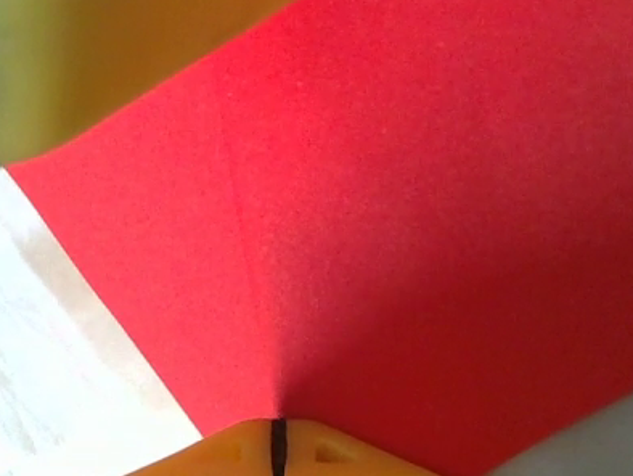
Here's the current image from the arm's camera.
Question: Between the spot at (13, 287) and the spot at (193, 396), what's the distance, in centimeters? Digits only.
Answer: 5.8

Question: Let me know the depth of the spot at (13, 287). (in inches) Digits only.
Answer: 5.4

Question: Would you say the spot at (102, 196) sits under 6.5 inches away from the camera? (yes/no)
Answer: yes

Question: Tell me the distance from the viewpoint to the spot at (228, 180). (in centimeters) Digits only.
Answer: 8.5

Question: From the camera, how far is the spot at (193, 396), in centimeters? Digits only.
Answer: 10.7

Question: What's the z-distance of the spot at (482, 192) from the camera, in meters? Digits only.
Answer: 0.064

